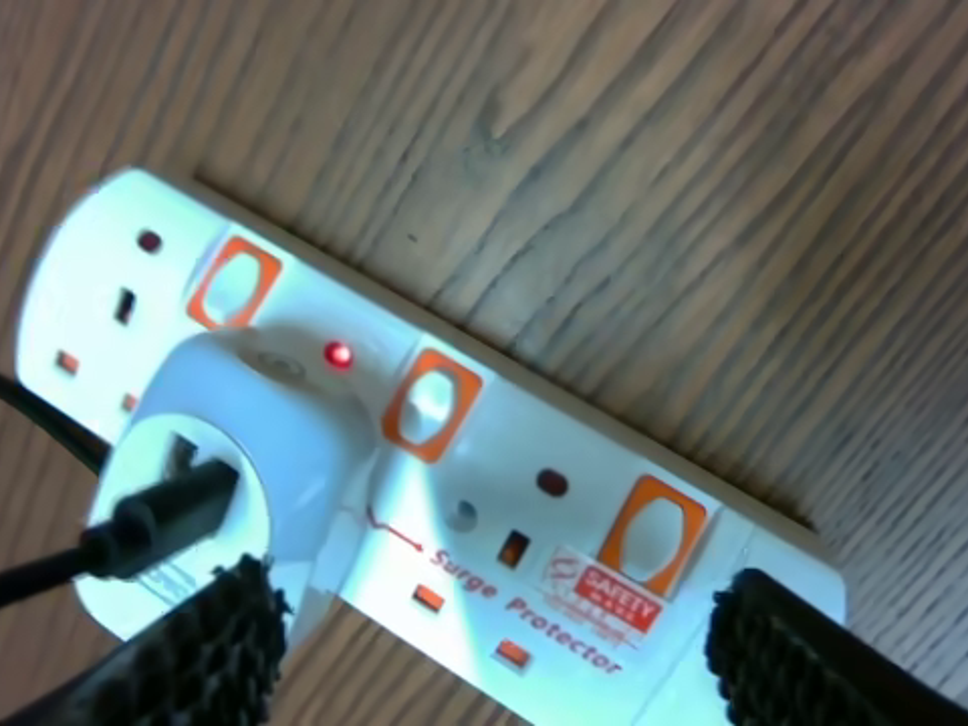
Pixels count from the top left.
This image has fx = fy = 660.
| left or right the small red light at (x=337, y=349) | left |
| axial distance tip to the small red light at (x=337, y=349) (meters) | 0.061 |
